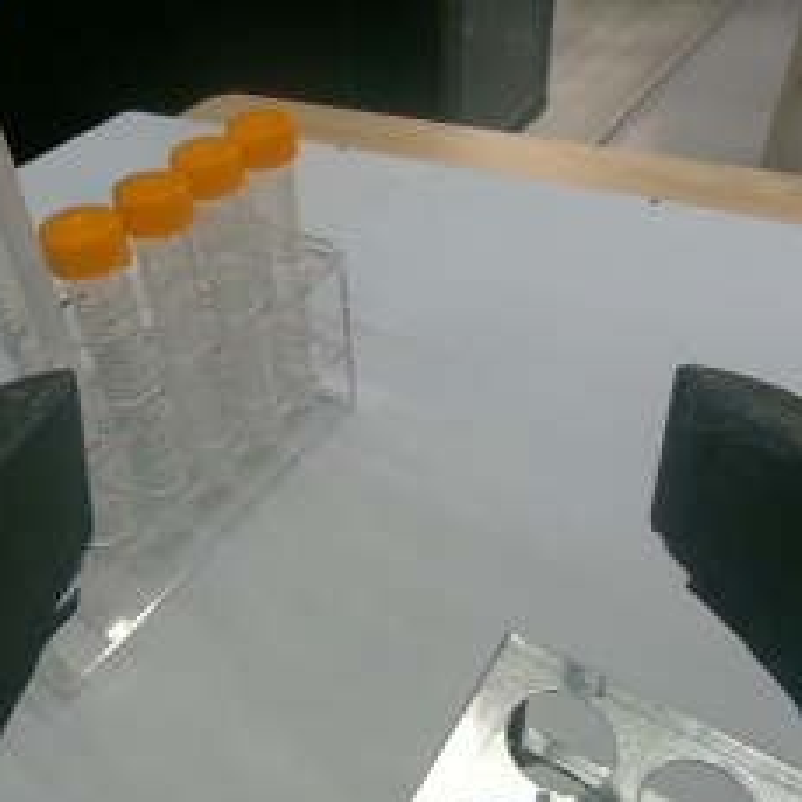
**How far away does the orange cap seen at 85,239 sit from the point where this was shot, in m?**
Maybe 0.185m.

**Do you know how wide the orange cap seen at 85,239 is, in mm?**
Around 19mm, I'd say.

